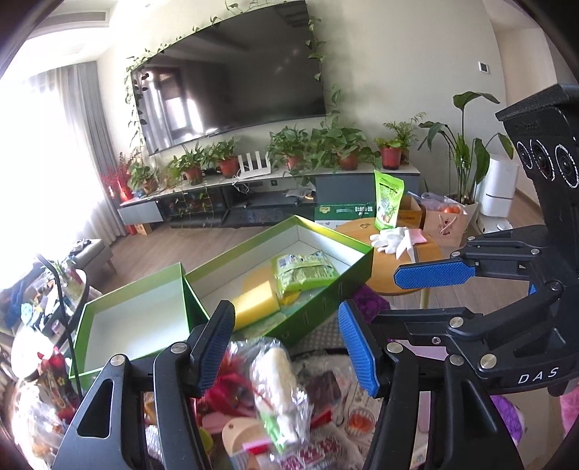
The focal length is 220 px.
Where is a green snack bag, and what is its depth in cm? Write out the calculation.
Pixel: (296, 273)
Edges: (275, 278), (331, 264)
Size in the image = sqrt((331 - 275)^2 + (278 - 264)^2) = 58 px
Real size ≈ 10.8 cm
Distance from the camera = focal length * real size / size in the image = 220 * 10.8 / 58 = 41.0 cm
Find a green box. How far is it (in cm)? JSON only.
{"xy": [220, 280], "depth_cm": 42.8}
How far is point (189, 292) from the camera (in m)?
0.355
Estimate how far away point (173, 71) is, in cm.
121.3
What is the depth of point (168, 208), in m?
1.813
